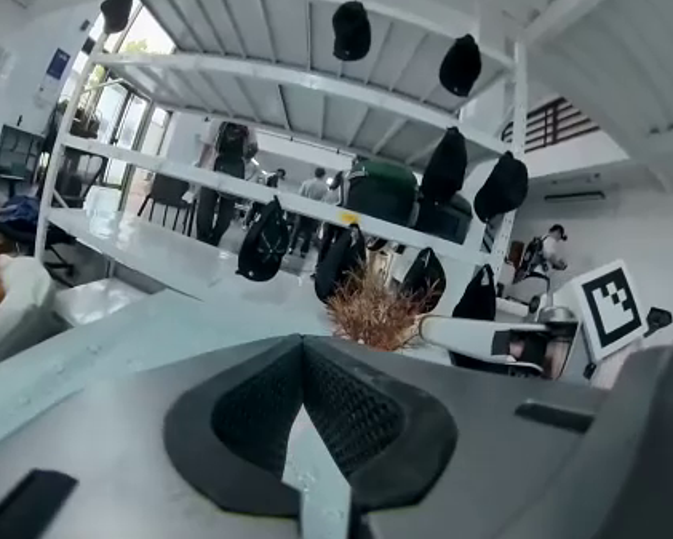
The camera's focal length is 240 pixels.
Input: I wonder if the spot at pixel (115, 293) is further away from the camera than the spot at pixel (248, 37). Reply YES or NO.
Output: YES.
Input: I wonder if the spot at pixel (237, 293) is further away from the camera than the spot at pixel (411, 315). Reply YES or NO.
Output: YES.
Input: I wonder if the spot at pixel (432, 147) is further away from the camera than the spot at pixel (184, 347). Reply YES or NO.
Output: YES.
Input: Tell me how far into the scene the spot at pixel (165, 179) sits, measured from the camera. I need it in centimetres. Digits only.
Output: 195.9
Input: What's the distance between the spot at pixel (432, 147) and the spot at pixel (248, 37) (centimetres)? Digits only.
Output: 114.2
